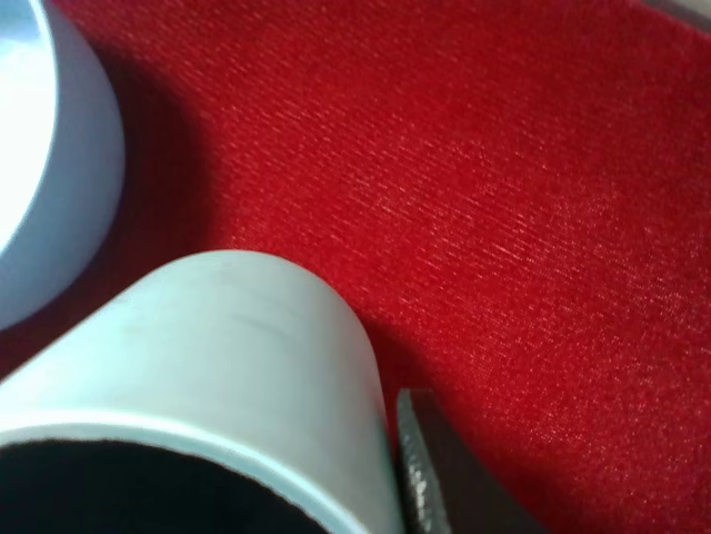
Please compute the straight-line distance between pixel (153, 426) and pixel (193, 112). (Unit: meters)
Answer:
My estimate is 0.149 m.
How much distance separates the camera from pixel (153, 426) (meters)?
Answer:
Close to 0.070 m.
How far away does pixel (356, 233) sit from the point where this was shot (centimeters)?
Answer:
Estimated at 19.4 cm.
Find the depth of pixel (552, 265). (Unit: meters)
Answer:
Pixel (552, 265) sits about 0.190 m away.
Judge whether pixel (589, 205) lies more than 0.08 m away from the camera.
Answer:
yes
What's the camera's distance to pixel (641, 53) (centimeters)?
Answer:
That's 19.4 cm.
